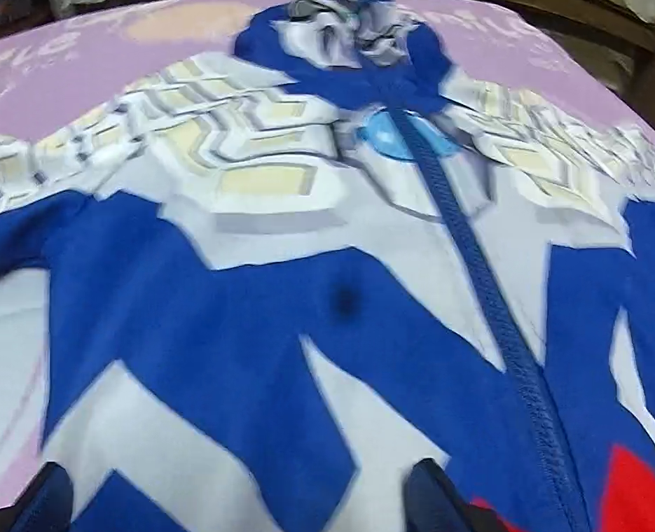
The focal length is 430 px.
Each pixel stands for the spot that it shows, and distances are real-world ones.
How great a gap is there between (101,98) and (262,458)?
299 mm

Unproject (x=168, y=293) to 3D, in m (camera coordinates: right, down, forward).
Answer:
(-0.053, 0.008, 0.137)

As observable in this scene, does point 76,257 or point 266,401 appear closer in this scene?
point 266,401

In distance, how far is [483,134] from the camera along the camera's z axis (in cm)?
24.8

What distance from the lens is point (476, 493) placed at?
110mm

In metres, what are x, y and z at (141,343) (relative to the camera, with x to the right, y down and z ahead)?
(-0.057, 0.023, 0.122)

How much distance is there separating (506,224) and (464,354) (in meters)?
0.08

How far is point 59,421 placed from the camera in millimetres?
103

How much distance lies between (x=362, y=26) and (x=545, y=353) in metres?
0.36

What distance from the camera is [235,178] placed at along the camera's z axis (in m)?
0.18

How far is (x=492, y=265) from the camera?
180 millimetres

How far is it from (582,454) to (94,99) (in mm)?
364

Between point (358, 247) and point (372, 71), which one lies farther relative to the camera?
point (372, 71)

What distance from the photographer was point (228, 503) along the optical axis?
8.9 cm

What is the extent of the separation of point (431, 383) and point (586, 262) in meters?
0.12

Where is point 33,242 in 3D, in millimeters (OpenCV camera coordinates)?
(-126, -15, 156)

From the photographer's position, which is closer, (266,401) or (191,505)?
(191,505)

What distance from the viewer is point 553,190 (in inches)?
8.75

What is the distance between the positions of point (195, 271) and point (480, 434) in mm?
111

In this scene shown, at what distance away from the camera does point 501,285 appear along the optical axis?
17.2 centimetres

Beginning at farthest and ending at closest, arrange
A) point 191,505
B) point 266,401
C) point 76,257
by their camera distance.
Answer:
point 76,257 > point 266,401 > point 191,505

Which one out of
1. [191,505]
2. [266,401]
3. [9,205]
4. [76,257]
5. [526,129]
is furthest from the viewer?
[526,129]

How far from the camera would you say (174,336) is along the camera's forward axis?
12.7cm
